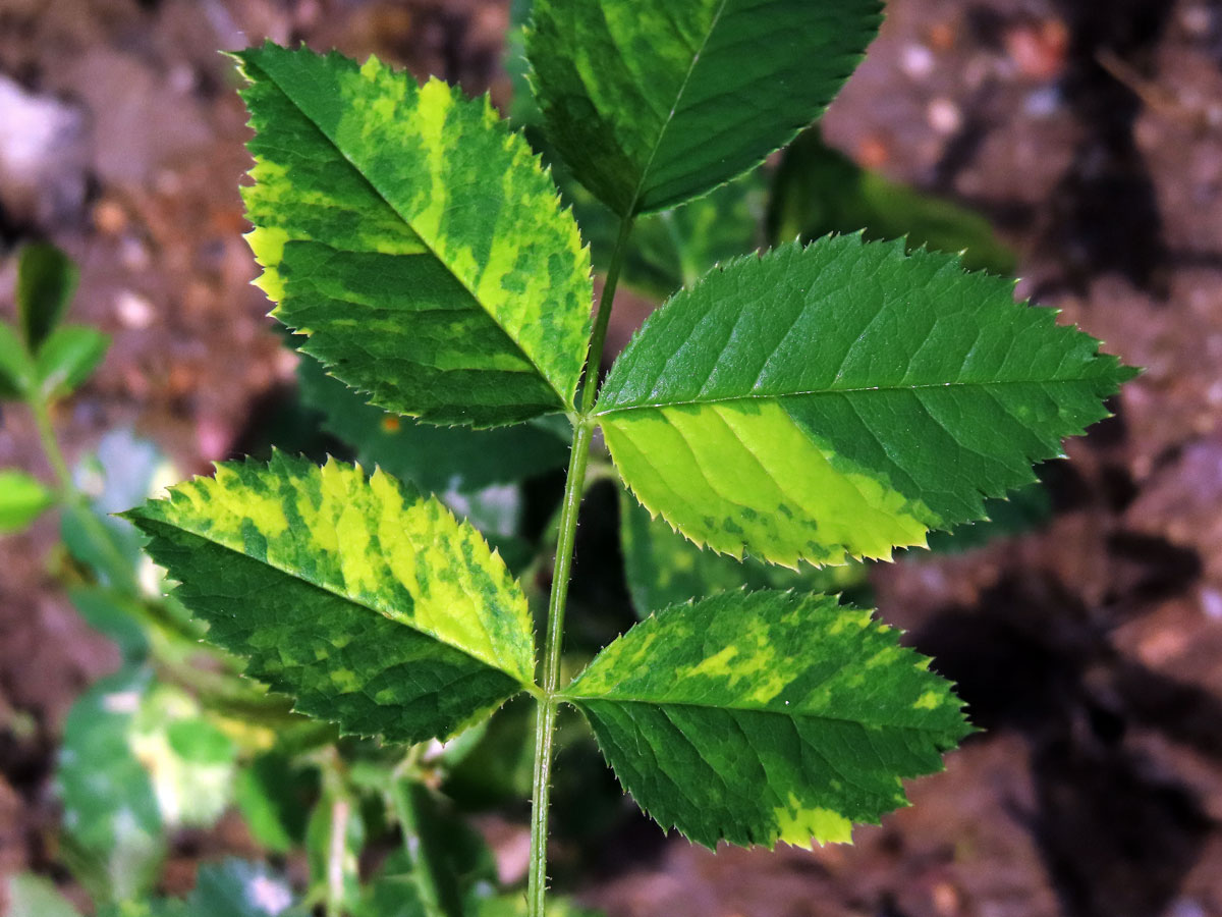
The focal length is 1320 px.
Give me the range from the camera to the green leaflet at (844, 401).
10.1 centimeters
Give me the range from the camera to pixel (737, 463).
10.2 centimeters
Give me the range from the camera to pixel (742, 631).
10.1 centimeters
